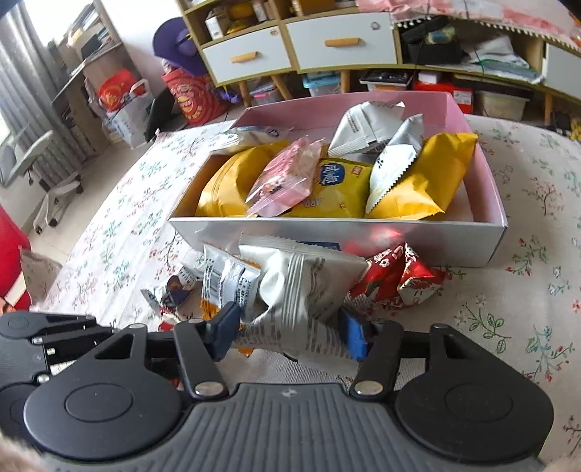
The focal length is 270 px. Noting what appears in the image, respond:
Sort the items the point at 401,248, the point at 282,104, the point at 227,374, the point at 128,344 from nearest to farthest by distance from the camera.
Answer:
the point at 128,344, the point at 401,248, the point at 227,374, the point at 282,104

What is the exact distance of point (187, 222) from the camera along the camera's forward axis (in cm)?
20.5

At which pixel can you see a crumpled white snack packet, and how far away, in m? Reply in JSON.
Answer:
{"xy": [301, 287], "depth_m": 0.118}

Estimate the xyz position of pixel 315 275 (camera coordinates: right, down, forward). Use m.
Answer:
(0.012, 0.012, 0.121)

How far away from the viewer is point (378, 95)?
0.257m

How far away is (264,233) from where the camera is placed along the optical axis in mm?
188

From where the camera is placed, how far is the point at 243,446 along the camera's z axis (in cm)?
3.9

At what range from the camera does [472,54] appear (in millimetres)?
562

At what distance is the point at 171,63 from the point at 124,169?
694 millimetres

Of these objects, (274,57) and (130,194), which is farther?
(274,57)

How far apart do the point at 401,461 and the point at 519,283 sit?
0.598 feet

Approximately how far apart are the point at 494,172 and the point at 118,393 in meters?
0.310

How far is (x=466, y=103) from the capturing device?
2.340ft

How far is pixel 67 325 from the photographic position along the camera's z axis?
135mm

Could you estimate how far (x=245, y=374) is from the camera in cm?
16.5

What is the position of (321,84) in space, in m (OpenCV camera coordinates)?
(0.132, -0.645, 0.930)

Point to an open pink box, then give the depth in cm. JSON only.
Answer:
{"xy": [327, 232], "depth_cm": 17.0}

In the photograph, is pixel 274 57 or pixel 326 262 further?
pixel 274 57

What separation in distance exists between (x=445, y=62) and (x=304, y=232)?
2.971ft
